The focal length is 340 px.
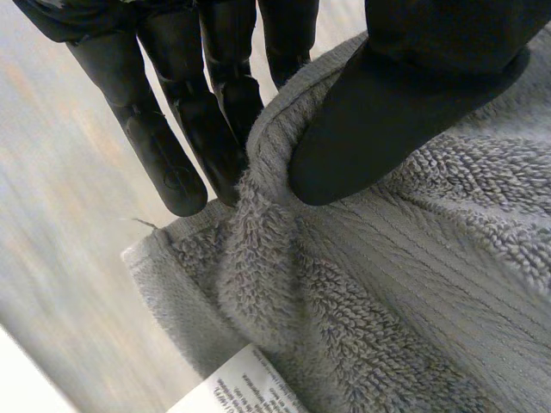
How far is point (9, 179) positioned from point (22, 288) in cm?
16.1

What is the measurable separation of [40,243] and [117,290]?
13.0cm

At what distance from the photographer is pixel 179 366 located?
21.16 inches

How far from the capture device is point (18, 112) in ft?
1.607

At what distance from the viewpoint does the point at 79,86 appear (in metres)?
0.509

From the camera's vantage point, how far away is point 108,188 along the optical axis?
517 mm

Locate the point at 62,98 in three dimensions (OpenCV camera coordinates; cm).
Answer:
(-32.1, -16.7, 50.3)

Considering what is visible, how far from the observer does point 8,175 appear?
0.486 meters

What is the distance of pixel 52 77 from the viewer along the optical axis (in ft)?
1.642

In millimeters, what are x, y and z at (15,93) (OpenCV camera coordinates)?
(-380, -170, 489)

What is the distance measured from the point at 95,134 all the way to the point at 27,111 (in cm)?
9.6

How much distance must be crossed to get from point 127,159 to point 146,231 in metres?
0.116

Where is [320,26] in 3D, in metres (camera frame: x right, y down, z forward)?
(0.079, -0.327, 0.599)

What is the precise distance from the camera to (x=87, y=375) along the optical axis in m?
0.507

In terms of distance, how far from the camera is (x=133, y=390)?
52.2 centimetres

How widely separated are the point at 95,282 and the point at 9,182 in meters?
0.189

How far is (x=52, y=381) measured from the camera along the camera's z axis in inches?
19.61
